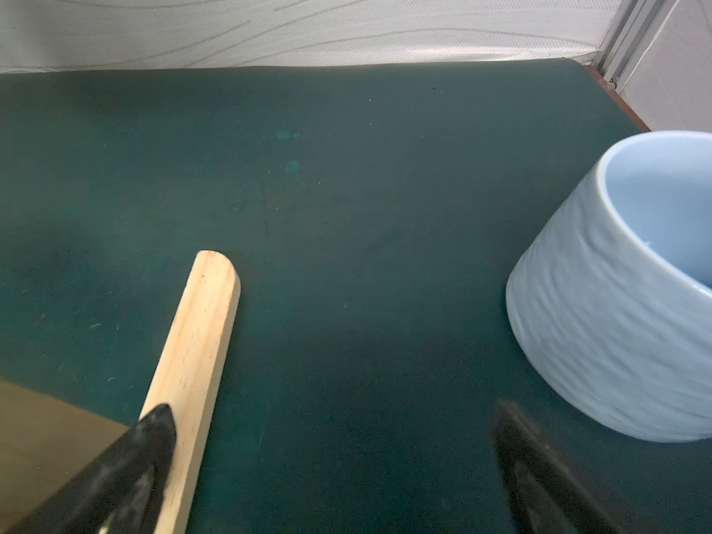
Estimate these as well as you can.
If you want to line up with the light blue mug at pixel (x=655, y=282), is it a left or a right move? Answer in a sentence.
The light blue mug at pixel (x=655, y=282) lies to the gripper's right.
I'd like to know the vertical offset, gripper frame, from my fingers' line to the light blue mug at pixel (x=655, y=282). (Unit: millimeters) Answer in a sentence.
In the end effector frame, the vertical misalignment between the approach axis and the light blue mug at pixel (x=655, y=282) is 27 mm up.
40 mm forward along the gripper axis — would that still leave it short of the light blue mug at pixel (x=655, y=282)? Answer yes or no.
No
